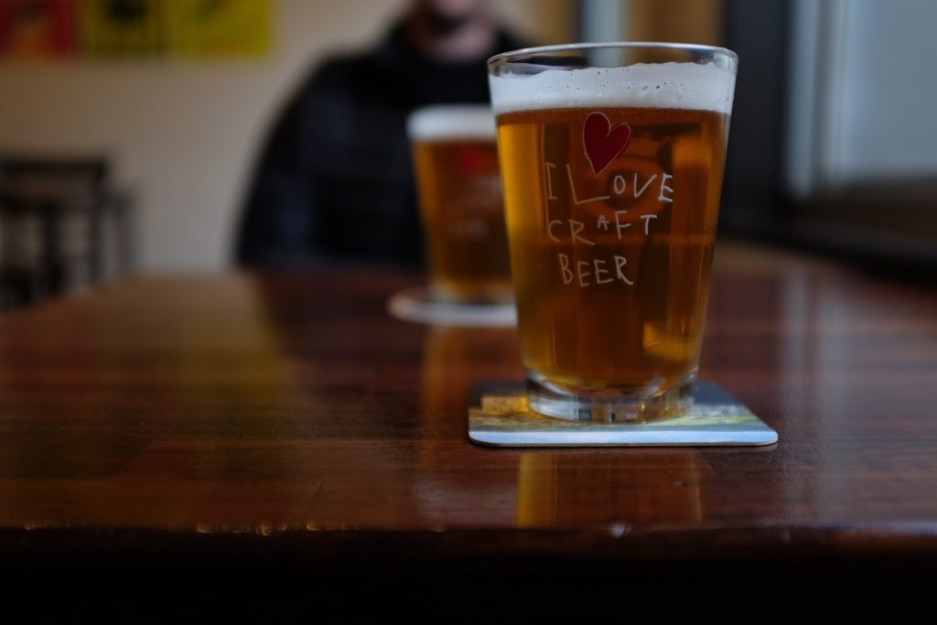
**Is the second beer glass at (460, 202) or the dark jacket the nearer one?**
second beer glass

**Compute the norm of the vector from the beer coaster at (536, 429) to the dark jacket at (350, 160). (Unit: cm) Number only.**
119.6

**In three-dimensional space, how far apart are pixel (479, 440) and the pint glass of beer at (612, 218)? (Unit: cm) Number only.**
9.5

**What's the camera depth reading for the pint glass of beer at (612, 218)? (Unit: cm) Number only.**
50.0

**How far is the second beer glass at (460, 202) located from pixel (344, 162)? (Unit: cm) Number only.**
90.5

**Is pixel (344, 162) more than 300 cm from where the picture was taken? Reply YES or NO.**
NO

